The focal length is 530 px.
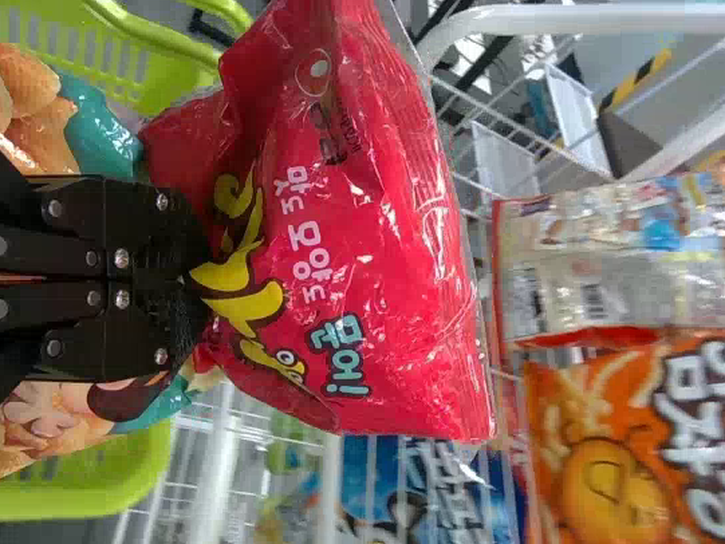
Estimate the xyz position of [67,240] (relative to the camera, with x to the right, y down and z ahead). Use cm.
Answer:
(-6.1, -0.7, 11.2)

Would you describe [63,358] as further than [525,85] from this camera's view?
No

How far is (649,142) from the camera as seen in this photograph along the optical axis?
1.468 meters

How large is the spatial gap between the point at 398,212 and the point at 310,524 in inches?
16.12

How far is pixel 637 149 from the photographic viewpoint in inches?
55.64

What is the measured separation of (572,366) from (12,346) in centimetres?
38.4

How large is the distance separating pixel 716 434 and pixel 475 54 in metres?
2.940

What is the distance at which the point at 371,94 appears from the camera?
14.8 cm

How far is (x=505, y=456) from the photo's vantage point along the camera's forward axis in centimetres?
40.5

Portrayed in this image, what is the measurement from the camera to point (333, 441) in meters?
0.327

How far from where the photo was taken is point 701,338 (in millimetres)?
342

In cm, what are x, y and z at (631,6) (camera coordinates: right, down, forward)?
(19.1, -18.9, 36.3)

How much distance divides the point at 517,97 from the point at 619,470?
290.3cm

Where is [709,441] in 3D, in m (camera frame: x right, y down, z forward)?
(0.209, 0.102, 0.304)

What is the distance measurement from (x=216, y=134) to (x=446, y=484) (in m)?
0.331

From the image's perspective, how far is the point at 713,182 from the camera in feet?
1.359

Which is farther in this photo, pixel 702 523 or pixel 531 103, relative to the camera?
pixel 531 103

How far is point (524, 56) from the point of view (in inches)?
128.30

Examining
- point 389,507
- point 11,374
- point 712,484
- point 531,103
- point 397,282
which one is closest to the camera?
point 11,374

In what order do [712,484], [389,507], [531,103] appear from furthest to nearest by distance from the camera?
[531,103] > [389,507] > [712,484]

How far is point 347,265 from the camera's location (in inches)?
5.85

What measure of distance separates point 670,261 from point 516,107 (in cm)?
270.0

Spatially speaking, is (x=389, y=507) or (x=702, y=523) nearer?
(x=702, y=523)
